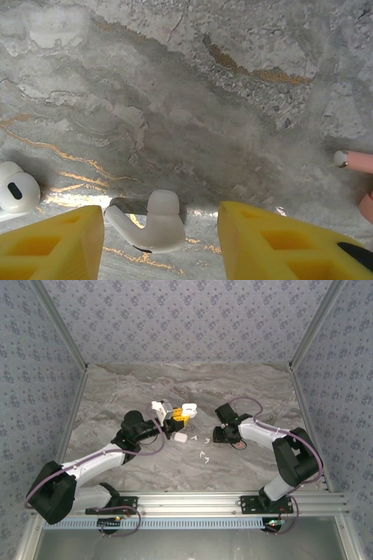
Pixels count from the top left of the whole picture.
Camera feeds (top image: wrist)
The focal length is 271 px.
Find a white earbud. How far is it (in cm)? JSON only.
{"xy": [164, 230], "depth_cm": 10.3}
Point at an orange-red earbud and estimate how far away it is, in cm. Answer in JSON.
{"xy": [358, 162], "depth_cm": 9.0}
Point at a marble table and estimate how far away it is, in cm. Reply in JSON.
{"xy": [212, 51], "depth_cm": 9.5}
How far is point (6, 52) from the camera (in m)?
0.106
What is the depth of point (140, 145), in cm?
10.5
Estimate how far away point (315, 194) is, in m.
0.100
